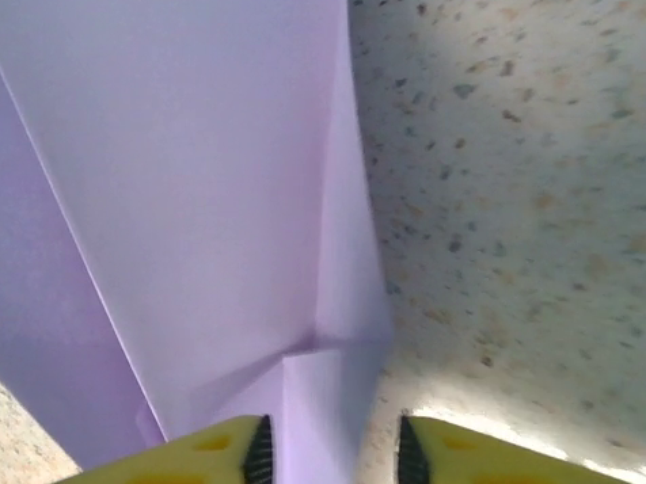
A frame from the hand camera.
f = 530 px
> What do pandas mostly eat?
Pandas mostly eat bamboo.
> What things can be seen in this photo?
Folded light purple paper, a speckled surface, and two yellow and black gripper fingers.
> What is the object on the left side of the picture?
It is a piece of light purple paper with folds in it.
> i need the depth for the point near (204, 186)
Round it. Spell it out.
twelve centimetres
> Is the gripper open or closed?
It is open.
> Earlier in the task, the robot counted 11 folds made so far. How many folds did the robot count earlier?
11 folds
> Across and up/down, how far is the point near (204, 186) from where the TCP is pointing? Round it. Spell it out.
left by three centimetres, then up by three centimetres
